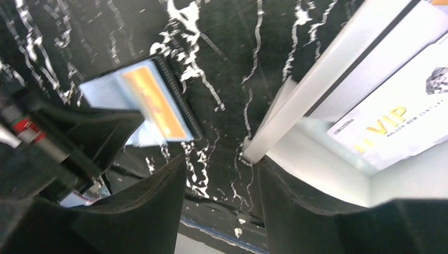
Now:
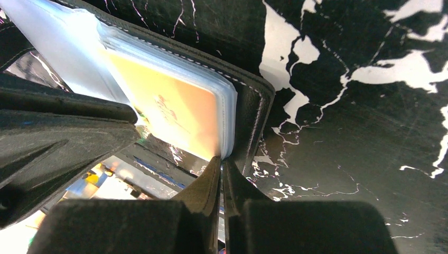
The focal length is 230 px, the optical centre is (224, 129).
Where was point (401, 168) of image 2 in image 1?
[215, 110]
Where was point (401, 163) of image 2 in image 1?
[214, 107]
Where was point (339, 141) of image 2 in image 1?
[196, 106]
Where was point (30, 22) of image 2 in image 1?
[82, 89]
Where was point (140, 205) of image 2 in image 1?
on the gripper
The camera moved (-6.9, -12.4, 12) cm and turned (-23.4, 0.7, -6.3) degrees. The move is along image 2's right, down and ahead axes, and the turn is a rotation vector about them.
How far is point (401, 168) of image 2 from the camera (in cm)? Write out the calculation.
Match in image 1: (215, 110)
Lens distortion: small
Corrected for the turn = (215, 110) rotated by (23.4, -0.7, 6.3) degrees = (219, 5)
Parallax in x = 219 - 401 = -182 px
Pixels from centre = 219 - 224 = -5 px
Depth = (focal length * move right - pixels from centre * move ahead) / parallax = (230 * (-6.9) - (-5) * 12) / (-182) = (-1587 - (-60)) / (-182) = -1527 / (-182) = 8.4 cm
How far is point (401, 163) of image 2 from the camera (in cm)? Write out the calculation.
Match in image 1: (214, 107)
Lens distortion: small
Corrected for the turn = (214, 107) rotated by (23.4, -0.7, 6.3) degrees = (218, 1)
Parallax in x = 218 - 401 = -183 px
Pixels from centre = 218 - 224 = -6 px
Depth = (focal length * move right - pixels from centre * move ahead) / parallax = (230 * (-6.9) - (-6) * 12) / (-183) = (-1587 - (-72)) / (-183) = -1515 / (-183) = 8.3 cm
